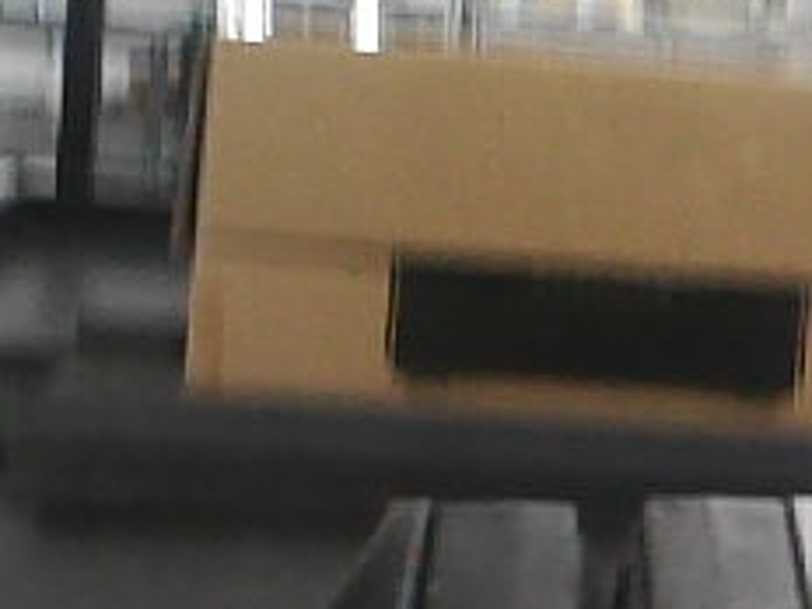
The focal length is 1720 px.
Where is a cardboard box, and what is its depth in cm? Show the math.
Location: (502, 232)
Opposite edges: (582, 412), (603, 66)
Span in pixels = sqrt((603 - 582)**2 + (412 - 66)**2) = 347 px
True span ~ 19.8 cm
Depth = focal length * true span / span in pixels = 1720 * 19.8 / 347 = 98.1 cm
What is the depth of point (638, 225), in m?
0.97
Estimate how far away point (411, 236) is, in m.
0.96
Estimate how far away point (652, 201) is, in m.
0.97
